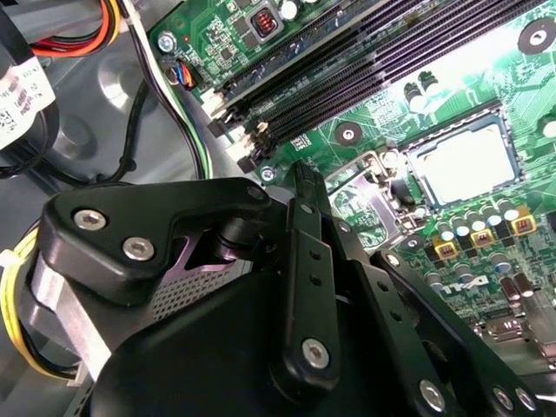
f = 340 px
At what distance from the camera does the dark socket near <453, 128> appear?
about 14.3 centimetres
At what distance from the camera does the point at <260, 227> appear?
about 11.0 centimetres
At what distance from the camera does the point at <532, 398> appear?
about 8.2 centimetres
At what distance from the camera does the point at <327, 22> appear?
about 11.8 centimetres
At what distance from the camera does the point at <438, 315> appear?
about 9.9 centimetres
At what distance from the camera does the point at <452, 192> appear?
about 15.8 centimetres
